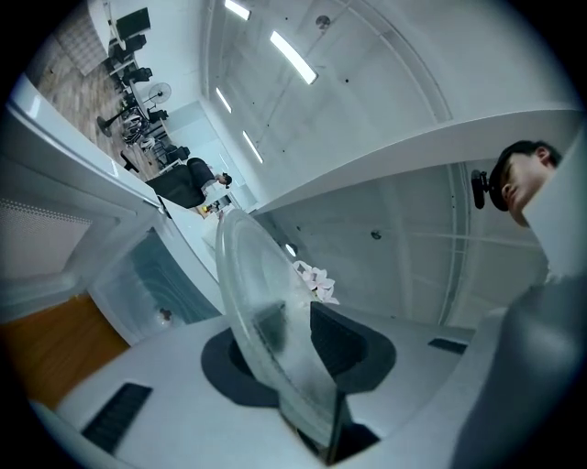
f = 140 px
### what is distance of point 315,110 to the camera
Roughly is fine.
From the lens, point 315,110 is about 193 centimeters away.

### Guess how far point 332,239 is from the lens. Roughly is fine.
Along the camera's viewing axis, point 332,239 is 333 centimeters out.

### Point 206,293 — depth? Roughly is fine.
The z-distance from the camera to point 206,293 is 18 centimeters.

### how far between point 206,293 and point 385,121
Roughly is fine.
A straight line from point 206,293 to point 385,121 would be 237 centimeters long.

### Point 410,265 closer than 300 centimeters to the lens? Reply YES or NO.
YES

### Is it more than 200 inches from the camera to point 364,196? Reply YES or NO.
NO

